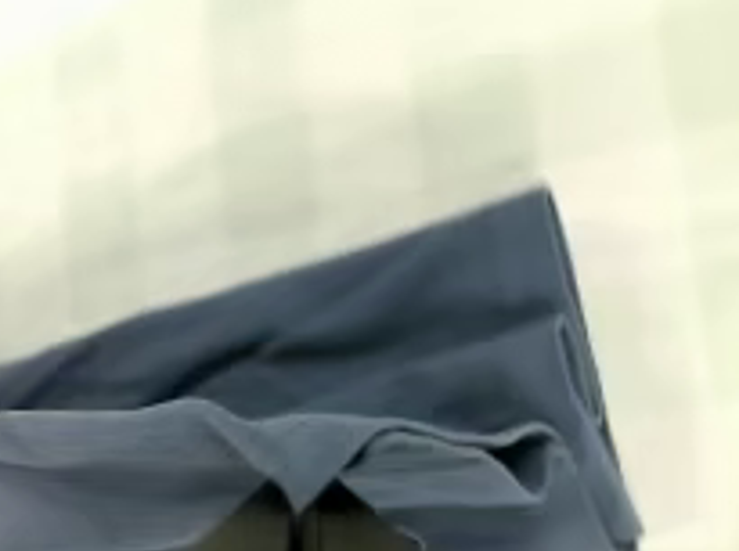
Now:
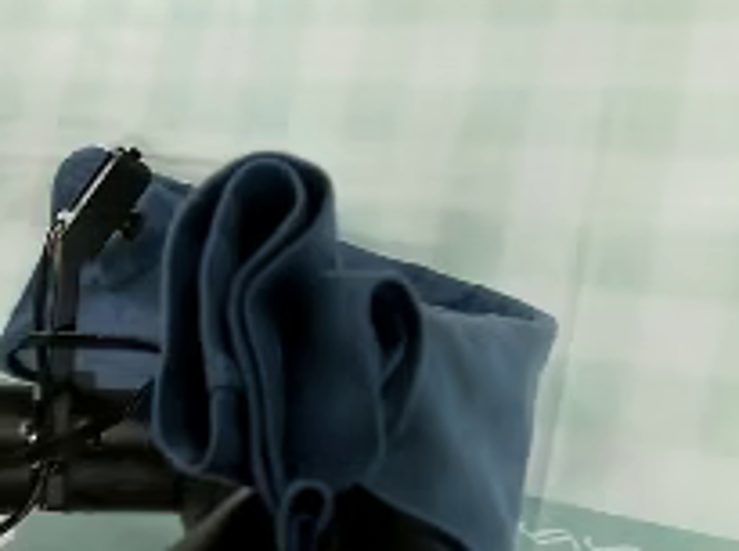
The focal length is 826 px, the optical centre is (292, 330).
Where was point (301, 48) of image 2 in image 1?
out of view
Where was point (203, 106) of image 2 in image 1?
out of view
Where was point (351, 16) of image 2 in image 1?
out of view
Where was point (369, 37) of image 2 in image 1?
out of view
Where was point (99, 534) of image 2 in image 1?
out of view
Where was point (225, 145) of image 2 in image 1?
out of view
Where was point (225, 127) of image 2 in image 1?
out of view
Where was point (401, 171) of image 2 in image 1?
out of view
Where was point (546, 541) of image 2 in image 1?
out of view
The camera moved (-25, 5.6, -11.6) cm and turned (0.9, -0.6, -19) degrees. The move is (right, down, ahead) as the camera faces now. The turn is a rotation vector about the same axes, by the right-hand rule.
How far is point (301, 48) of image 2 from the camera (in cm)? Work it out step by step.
In image 1: out of view, so can't triangulate
Depth by eye ≈ 55.6 cm
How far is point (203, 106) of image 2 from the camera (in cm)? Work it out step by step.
In image 1: out of view, so can't triangulate
Depth by eye ≈ 58.0 cm
